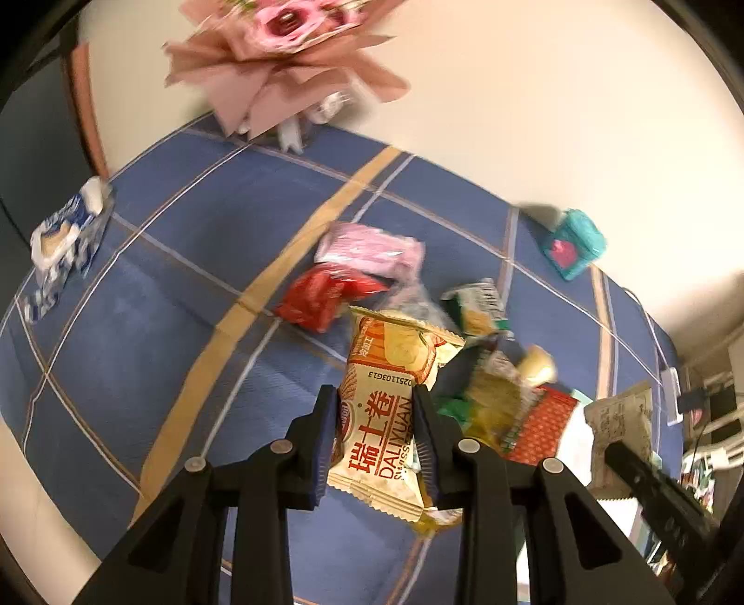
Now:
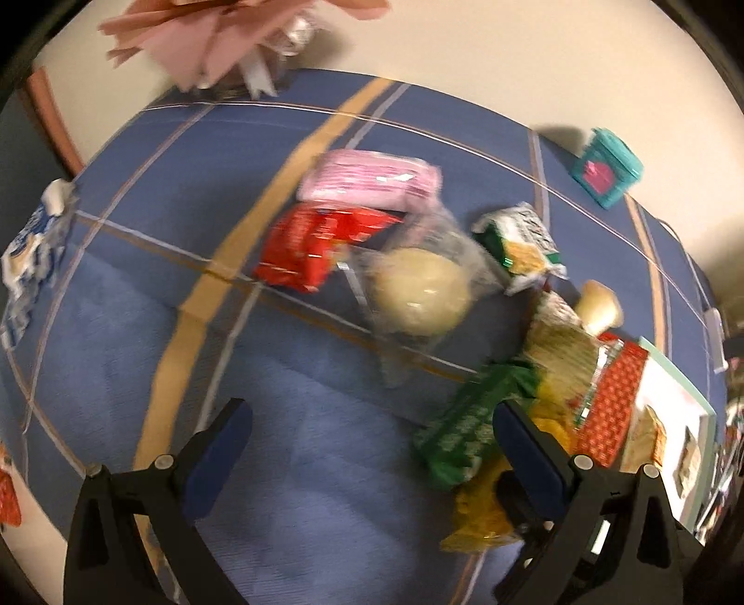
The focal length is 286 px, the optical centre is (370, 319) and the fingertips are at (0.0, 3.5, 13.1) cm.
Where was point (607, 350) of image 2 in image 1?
[536, 396]
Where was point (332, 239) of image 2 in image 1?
[339, 298]
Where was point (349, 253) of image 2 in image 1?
[349, 310]
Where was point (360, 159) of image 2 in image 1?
[364, 234]
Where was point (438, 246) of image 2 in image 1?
[410, 312]
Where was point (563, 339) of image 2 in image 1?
[499, 385]
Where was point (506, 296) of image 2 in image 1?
[461, 350]
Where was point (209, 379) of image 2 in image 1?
[233, 383]
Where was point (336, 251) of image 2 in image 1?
[340, 306]
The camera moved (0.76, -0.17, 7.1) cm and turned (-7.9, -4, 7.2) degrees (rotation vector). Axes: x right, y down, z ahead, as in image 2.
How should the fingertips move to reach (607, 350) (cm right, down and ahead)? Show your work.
Same point in image 1: (536, 396)
Lens distortion: too large to triangulate
Estimated depth ≈ 13.5 cm
Right of the camera ≈ 15.1 cm
Down from the camera ≈ 2.0 cm
From the fingertips = (right, down, depth) - fingertips = (15.1, 2.0, 13.5) - (0.0, 3.5, 13.1) = (15.1, -1.5, 0.4) cm
If I closed now, would that point be between the fingertips? no
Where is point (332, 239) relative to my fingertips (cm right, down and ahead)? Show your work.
Same point in image 1: (339, 298)
Lens distortion: small
Corrected for the turn = (339, 298) rotated by (7.9, 4, -7.2) degrees = (354, 261)
Disparity in x = 354 - 332 = 22 px
Pixels from centre = 354 - 370 = -16 px
Depth = (focal length · move right - pixels from centre · move ahead) / disparity = (286 · 0.76 - (-16) · 7.1) / 22 = (217.36 - (-113.6)) / 22 = 330.96 / 22 = 15.0 cm
Right of the camera ≈ -2.0 cm
Down from the camera ≈ -4.4 cm
From the fingertips = (right, down, depth) - fingertips = (-2.0, -4.4, 15.0) - (0.0, 3.5, 13.1) = (-2.0, -7.9, 1.9) cm
If I closed now, would that point be between the fingertips? no
